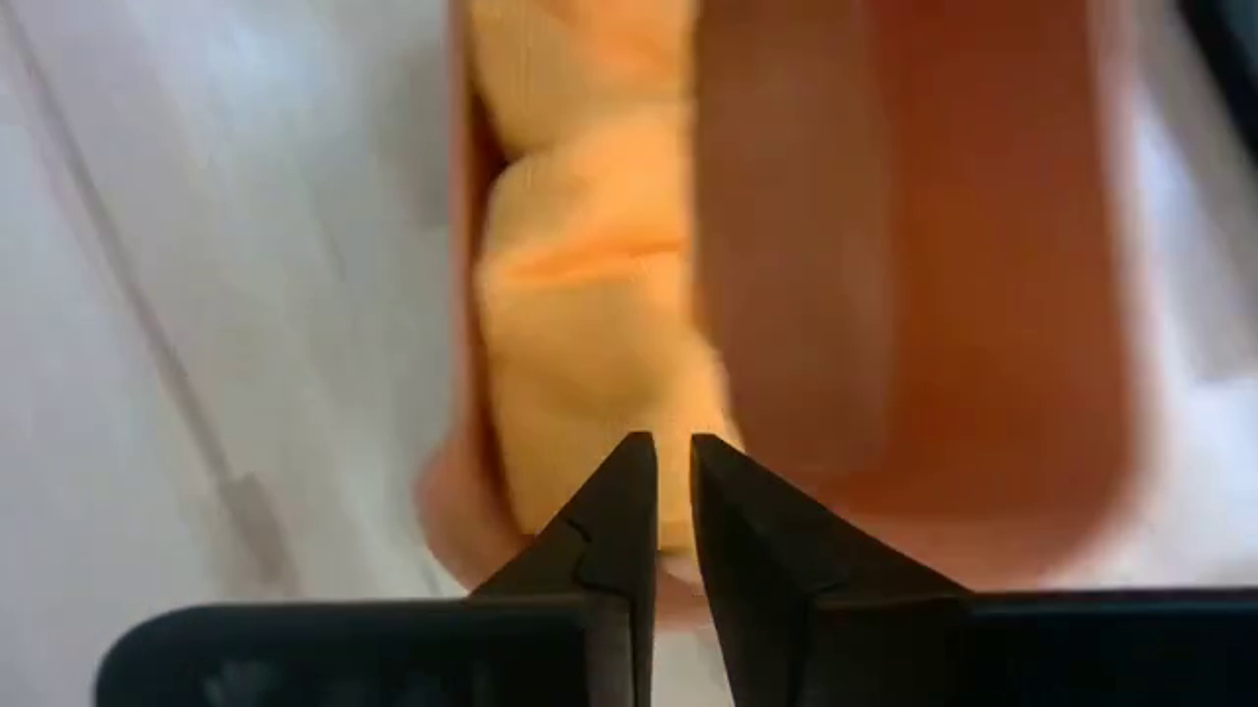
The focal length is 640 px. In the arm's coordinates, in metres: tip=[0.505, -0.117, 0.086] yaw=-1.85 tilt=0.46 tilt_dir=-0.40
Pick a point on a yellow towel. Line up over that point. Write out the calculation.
Yellow towel: pixel (604, 370)
Spot straight below the gripper: (642, 437)
Error right in the image ≈ -0.013 m
Error up in the image ≈ 0.016 m
Image right, in the arm's axes = (cos(yaw), sin(yaw)) = (cos(-1.85), sin(-1.85)) = (-0.276, -0.961)
Image up, in the arm's axes = (-sin(yaw), cos(yaw)) = (0.961, -0.276)
Move = error right × image right + error up × image up = -0.013 × (-0.276, -0.961) + 0.016 × (0.961, -0.276) = (0.019, 0.008) m
Goal = tip + move = (0.505, -0.117) + (0.019, 0.008) = (0.524, -0.109) m
Length of the move = √(0.019² + 0.008²) = 0.021 m
Lined up already (within 0.02 m)? 0.021 ≥ 0.02, so no
